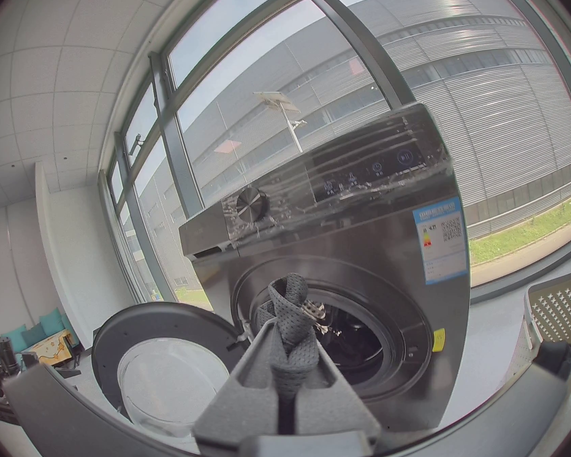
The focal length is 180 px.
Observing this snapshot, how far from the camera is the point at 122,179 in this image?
2.00 m

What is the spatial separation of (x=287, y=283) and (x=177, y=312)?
1.278 ft

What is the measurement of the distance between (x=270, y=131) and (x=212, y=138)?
0.53 m

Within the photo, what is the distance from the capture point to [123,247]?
2.56 m

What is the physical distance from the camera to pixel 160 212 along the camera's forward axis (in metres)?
1.78

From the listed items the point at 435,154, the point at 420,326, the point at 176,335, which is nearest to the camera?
the point at 435,154

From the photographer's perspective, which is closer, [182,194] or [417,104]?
[417,104]

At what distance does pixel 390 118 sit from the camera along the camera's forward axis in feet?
0.59

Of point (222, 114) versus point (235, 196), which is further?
point (222, 114)

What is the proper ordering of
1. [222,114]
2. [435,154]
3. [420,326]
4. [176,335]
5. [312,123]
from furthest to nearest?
1. [222,114]
2. [312,123]
3. [176,335]
4. [420,326]
5. [435,154]

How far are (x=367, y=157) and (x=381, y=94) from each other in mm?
802

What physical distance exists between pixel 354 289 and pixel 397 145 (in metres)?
0.22

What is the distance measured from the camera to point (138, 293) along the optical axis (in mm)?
2529

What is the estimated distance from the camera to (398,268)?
219 mm

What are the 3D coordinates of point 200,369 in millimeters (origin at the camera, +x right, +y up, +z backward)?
(-197, -333, -317)

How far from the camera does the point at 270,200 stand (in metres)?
0.28

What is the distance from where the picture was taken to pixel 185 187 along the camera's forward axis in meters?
1.25

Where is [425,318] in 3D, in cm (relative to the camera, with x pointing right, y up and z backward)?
(22.1, -14.1, -21.3)

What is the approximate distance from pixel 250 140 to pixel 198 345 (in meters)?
1.10

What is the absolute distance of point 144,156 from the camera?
1690 mm

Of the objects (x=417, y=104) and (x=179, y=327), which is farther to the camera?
(x=179, y=327)

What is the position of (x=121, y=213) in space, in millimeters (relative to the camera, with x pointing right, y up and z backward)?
(-3141, 277, -2601)

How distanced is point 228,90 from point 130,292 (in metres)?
3.61
